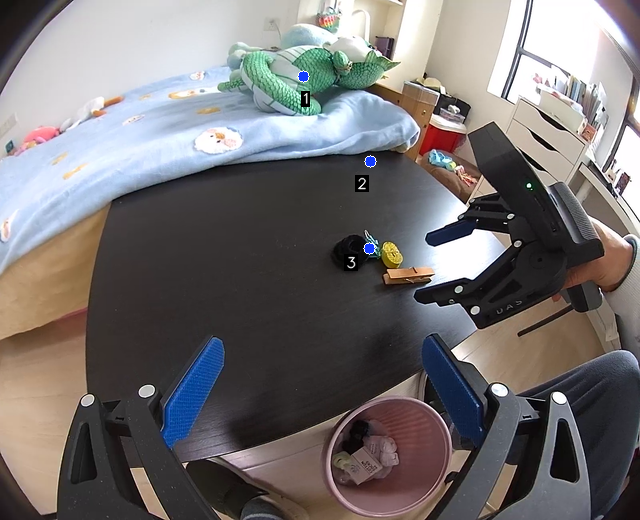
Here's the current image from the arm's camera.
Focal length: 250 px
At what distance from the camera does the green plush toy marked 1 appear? Approximately 15.7 inches.
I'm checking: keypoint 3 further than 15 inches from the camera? no
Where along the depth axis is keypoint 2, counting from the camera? Maybe 17.0 inches.
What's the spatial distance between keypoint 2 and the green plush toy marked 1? ~9.5 inches
